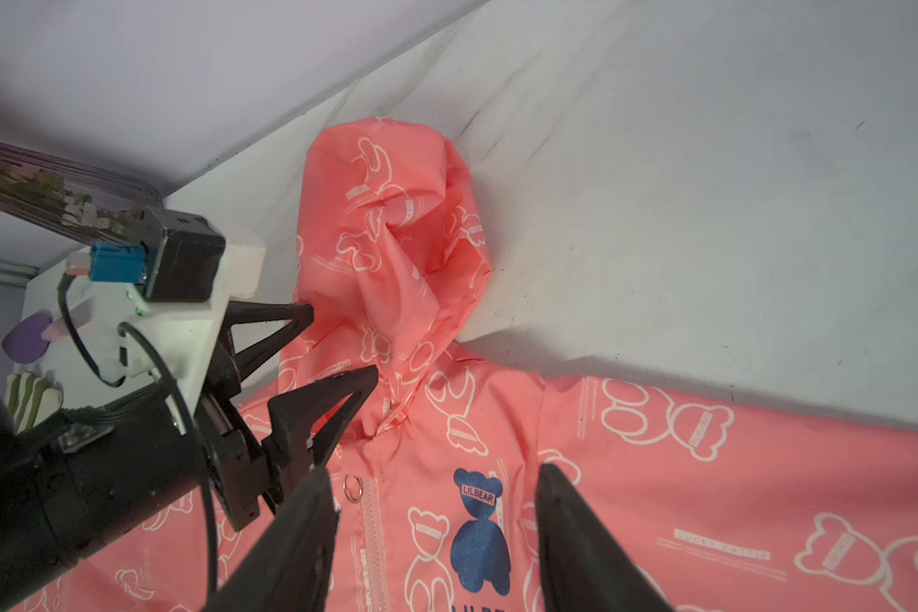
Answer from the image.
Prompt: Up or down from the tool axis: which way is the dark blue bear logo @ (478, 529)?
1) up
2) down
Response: 2) down

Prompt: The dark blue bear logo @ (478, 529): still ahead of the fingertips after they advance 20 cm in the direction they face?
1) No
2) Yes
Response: 1) No

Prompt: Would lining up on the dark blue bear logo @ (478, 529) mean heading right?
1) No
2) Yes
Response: 2) Yes

